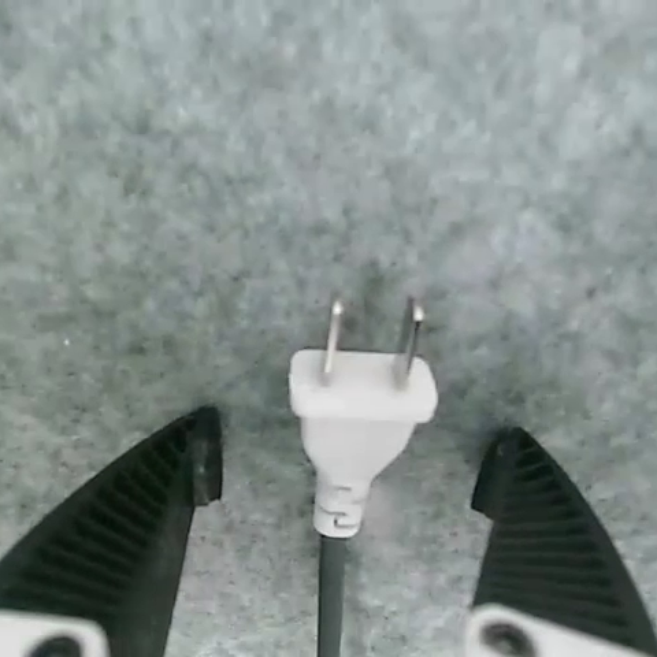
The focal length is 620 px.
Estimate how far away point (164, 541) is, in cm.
9.5
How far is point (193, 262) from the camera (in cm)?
10.6
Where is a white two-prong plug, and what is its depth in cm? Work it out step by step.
Location: (362, 396)
Edges: (302, 426), (435, 401)
Apparent size = sqrt((435 - 302)^2 + (426 - 401)^2) = 135 px
Actual size: about 2.3 cm
Distance from the camera = focal length * actual size / apparent size = 620 * 2.3 / 135 = 10.6 cm
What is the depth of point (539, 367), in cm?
11.2
